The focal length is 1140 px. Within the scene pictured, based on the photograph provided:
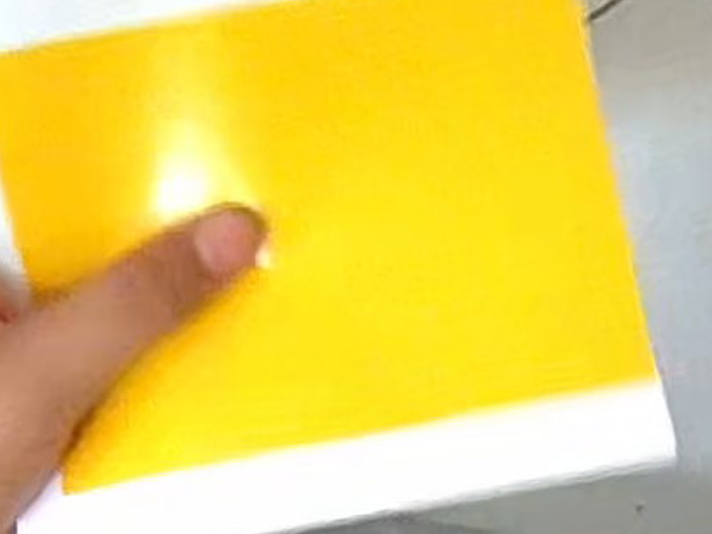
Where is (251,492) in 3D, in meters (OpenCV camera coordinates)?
(-0.022, 0.047, 0.239)

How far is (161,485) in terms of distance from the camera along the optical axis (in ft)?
0.77

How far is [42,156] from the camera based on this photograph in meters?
0.22

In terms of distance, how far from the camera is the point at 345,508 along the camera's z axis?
24.2 cm

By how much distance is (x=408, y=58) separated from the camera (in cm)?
22.7

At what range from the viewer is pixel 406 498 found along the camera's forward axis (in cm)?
24.1

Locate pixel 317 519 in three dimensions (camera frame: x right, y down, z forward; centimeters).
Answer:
(-0.8, 5.3, 24.2)

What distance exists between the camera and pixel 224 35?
22.6cm

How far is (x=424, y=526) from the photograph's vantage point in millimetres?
419

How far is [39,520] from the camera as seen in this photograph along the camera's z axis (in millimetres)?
229

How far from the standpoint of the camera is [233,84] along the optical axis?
0.748 ft
